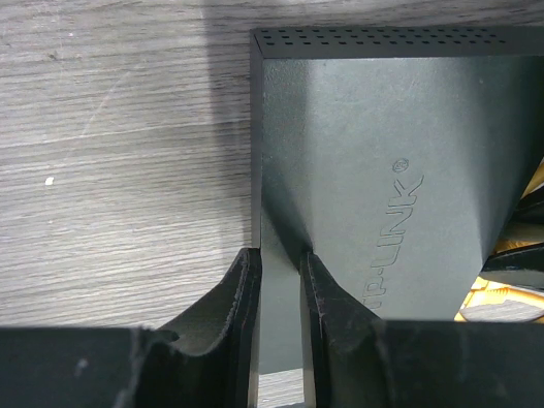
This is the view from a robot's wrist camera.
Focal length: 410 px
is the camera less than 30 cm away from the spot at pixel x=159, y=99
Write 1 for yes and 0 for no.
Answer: 1
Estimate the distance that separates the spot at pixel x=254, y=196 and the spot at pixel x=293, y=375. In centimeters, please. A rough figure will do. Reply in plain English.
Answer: Looks like 17 cm.
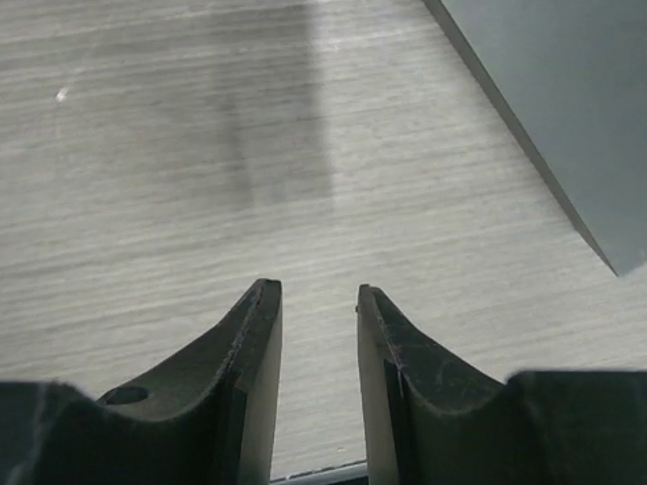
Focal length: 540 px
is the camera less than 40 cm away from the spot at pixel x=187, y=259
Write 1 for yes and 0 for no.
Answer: 1
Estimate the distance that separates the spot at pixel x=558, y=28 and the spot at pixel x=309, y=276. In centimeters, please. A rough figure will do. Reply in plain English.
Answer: Looks like 11 cm.
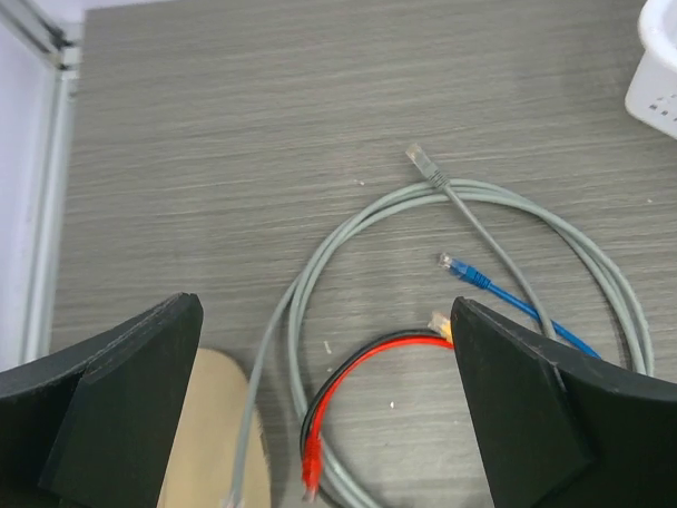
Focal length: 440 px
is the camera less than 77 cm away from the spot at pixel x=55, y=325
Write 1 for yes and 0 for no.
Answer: 1
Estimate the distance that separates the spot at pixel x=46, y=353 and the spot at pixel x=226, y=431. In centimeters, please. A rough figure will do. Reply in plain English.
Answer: Looks like 18 cm.
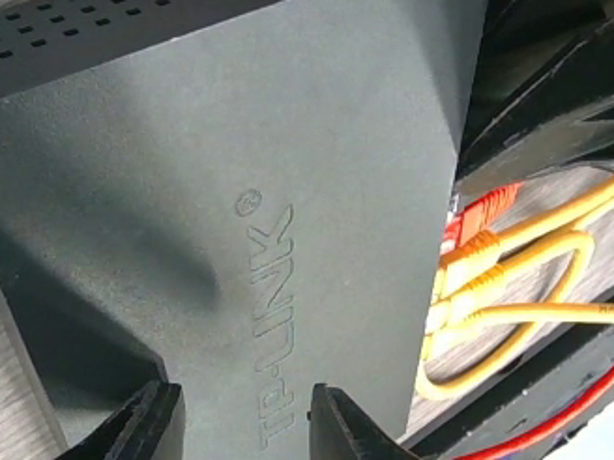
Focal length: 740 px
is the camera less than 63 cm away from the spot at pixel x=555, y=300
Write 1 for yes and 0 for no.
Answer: 1
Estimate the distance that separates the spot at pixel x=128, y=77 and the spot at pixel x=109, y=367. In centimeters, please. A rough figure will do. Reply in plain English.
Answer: Looks like 6 cm.
